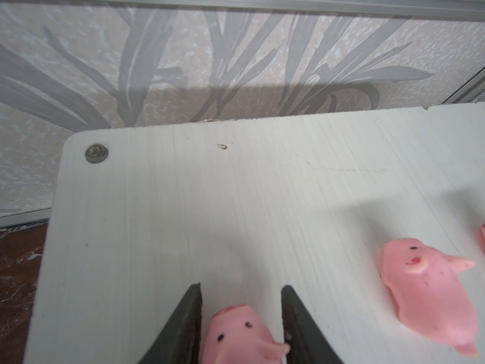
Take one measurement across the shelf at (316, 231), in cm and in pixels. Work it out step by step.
Real size ≈ 27.0 cm
Edges: (48, 231), (478, 231)
Apparent size = 478 - 48 = 430 px
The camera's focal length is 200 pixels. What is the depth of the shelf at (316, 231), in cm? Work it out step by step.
Depth = focal length · real size / apparent size = 200 · 27.0 / 430 = 12.6 cm
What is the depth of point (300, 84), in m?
0.371
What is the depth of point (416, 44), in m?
0.371
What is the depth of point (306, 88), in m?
0.383
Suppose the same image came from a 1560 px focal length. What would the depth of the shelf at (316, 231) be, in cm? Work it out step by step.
Depth = focal length · real size / apparent size = 1560 · 27.0 / 430 = 98.0 cm
